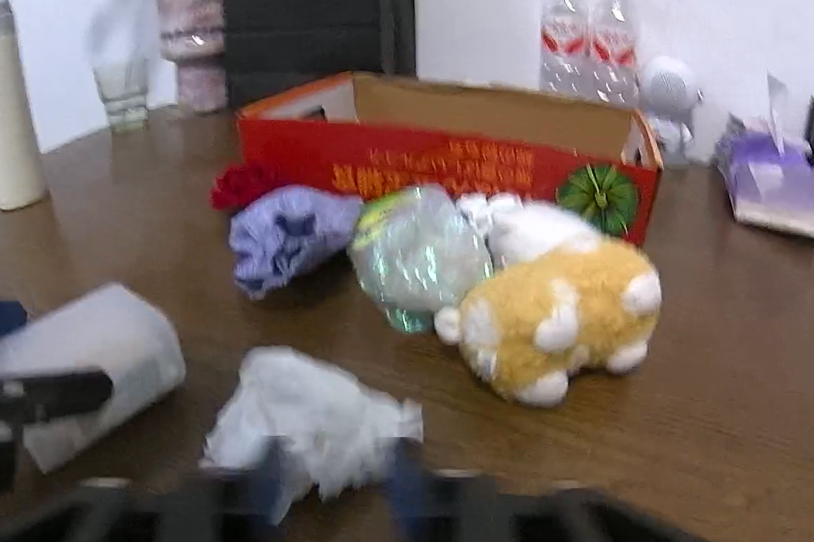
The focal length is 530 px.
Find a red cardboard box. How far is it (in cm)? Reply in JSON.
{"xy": [366, 134], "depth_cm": 36.3}
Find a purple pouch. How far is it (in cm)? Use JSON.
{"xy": [295, 227], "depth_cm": 26.3}
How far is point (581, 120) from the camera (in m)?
0.47
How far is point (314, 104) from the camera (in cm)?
50.1
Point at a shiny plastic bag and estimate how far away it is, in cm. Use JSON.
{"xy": [417, 256], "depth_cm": 24.5}
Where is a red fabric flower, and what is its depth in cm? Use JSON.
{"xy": [240, 185], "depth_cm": 38.5}
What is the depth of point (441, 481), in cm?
10.2
